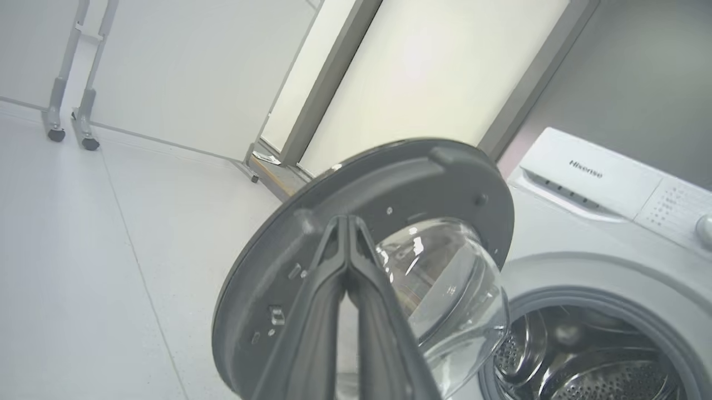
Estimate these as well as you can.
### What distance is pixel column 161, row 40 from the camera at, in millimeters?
I'd say 1389mm.

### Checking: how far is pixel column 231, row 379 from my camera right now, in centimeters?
I'd estimate 25.6cm.

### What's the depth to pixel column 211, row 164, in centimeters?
Close to 187.2cm.

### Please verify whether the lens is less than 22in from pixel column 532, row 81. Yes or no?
No

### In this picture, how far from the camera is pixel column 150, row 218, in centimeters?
It's roughly 108.1cm from the lens.

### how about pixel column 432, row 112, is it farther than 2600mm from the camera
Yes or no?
No

